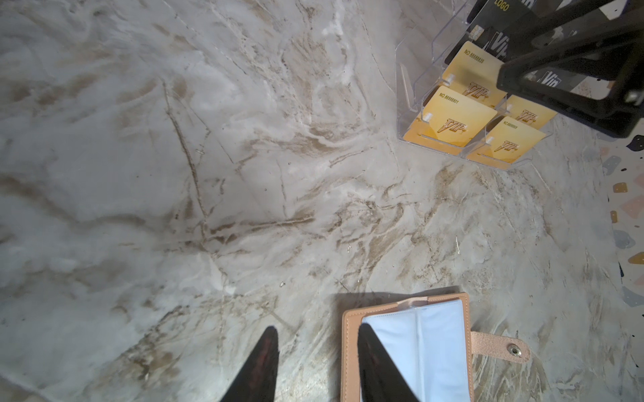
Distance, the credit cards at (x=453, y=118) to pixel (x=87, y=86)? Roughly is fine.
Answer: 0.29 metres
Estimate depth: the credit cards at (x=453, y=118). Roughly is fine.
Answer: 0.23 metres
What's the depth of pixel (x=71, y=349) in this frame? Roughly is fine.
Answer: 0.12 metres
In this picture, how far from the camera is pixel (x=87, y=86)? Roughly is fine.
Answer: 0.14 metres
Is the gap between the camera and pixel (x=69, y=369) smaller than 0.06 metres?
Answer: no
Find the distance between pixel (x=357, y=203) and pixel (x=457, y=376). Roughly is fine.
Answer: 0.19 metres
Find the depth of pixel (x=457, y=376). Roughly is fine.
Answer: 0.22 metres
